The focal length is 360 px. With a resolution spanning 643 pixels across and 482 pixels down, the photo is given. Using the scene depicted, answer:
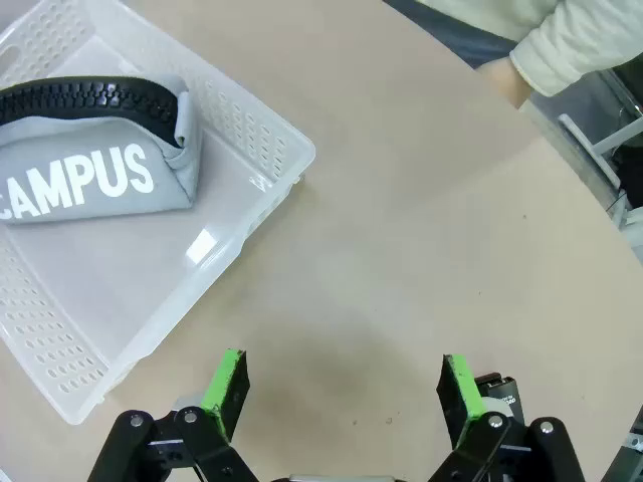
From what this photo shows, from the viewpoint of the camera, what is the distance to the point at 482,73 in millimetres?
364

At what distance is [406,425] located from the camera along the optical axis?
251mm

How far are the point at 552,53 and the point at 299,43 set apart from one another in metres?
0.260

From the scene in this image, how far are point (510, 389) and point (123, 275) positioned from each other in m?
0.300

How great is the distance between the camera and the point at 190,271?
0.825ft

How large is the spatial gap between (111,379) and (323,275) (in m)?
0.159

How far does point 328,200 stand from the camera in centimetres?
27.3

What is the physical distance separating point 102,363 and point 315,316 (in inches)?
6.60

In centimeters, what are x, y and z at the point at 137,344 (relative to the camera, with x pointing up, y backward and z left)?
(-5.1, -17.0, 9.7)

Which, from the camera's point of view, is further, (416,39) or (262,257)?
(416,39)

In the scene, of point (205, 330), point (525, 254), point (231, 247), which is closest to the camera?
point (231, 247)

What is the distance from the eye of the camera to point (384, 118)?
0.290 meters

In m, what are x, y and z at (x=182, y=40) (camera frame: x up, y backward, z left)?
(0.194, -0.284, 0.131)

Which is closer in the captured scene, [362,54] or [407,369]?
[407,369]

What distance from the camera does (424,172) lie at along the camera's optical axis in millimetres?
286

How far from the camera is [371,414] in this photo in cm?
25.0

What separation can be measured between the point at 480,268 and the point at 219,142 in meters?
0.232

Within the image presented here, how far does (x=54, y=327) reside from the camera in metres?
0.210

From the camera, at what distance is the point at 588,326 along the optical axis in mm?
283

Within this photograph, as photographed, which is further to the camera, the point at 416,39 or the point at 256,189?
the point at 416,39

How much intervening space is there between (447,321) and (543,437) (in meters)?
0.192

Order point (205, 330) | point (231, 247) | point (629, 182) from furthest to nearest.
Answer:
point (629, 182)
point (205, 330)
point (231, 247)

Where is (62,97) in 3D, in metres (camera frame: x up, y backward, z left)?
(0.091, -0.167, 0.158)
